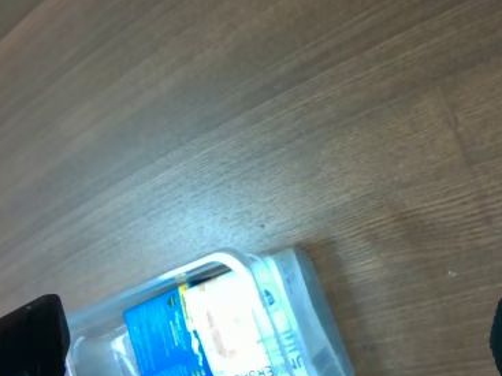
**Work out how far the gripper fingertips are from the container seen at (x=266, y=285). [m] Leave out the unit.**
0.203

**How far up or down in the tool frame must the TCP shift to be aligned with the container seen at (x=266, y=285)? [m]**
0.127 down

